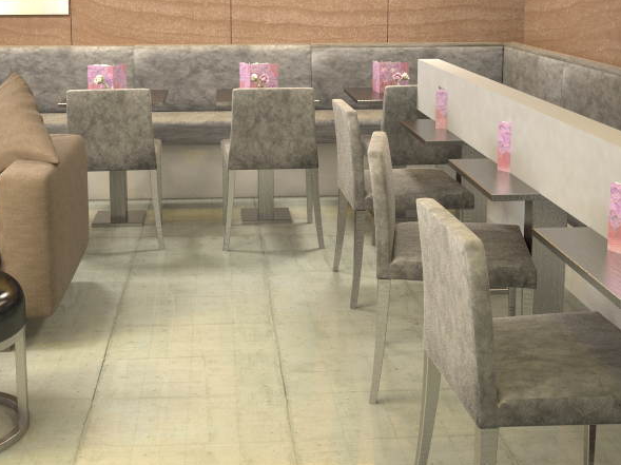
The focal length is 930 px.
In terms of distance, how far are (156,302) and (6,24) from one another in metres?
2.58

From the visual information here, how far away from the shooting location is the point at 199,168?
5309 mm

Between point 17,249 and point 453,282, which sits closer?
point 453,282

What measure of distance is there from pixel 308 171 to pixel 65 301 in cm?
153

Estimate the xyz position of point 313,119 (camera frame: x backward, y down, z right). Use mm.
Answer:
(-4246, -515, 15)

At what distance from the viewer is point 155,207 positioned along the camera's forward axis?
14.2 feet

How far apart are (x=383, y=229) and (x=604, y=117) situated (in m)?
1.85

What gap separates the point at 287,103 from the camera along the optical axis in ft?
13.8

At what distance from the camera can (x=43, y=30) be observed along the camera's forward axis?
545cm

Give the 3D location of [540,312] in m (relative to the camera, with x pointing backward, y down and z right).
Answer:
(-3.03, 0.25, 0.72)

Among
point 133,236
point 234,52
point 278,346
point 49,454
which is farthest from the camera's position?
point 234,52

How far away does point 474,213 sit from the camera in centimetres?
383

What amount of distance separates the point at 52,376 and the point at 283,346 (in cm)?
78

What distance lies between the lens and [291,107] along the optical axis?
4.21 meters

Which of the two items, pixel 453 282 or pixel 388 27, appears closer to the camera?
pixel 453 282

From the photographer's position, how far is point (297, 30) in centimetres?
560

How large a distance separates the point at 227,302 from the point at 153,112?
208cm

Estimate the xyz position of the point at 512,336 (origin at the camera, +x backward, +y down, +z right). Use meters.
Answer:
(-2.18, 0.23, 0.46)

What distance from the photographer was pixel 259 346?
3.31 metres

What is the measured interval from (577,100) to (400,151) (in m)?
0.91

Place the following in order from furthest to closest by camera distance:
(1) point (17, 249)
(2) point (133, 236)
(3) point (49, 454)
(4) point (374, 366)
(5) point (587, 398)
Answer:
(2) point (133, 236) → (1) point (17, 249) → (4) point (374, 366) → (3) point (49, 454) → (5) point (587, 398)

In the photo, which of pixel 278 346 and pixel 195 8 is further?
pixel 195 8

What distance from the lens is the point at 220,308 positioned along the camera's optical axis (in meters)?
3.65
